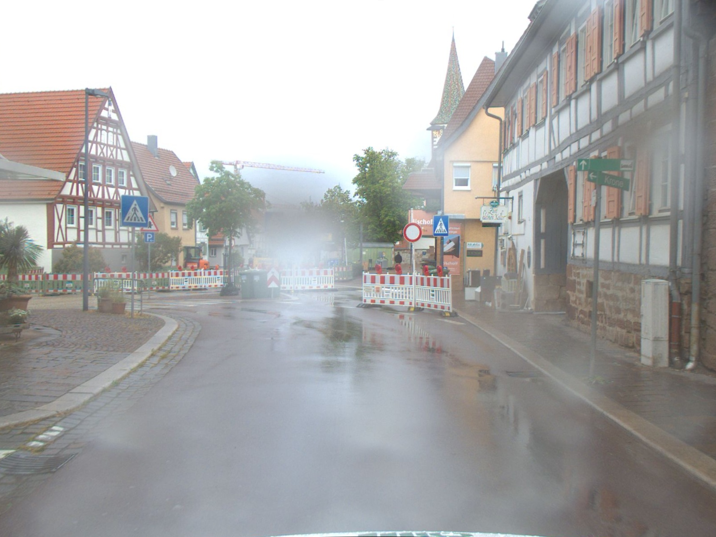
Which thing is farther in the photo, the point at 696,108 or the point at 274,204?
the point at 274,204

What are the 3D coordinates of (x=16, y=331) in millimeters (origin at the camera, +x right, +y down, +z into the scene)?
(-5628, 995, 12080)

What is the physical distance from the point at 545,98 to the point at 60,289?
1013 inches

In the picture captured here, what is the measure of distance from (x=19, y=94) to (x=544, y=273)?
40927 millimetres

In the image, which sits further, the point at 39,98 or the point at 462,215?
the point at 39,98

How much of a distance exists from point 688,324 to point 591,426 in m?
3.76

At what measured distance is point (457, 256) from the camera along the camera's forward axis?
1359 inches

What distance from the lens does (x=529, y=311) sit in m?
19.9

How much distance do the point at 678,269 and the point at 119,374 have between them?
7.70 m

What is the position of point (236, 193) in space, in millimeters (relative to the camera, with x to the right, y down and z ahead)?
(-5152, -3037, 30709)

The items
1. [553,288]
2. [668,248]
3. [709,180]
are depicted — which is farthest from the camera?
[553,288]

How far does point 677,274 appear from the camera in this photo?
33.1ft

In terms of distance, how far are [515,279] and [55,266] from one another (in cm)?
3109

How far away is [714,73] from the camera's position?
31.9 ft

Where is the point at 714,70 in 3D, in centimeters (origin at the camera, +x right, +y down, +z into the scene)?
(486, -257, 971)

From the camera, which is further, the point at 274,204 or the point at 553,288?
the point at 274,204

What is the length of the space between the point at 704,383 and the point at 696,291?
1448 millimetres

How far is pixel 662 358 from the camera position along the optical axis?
32.8 ft

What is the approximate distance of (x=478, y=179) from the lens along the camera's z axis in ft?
112

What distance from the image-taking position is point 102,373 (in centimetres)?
935

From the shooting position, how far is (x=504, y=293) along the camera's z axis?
20.6 meters

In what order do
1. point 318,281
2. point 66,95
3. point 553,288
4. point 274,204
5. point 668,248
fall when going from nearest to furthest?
point 668,248 < point 553,288 < point 274,204 < point 318,281 < point 66,95

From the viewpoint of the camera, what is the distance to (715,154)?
379 inches
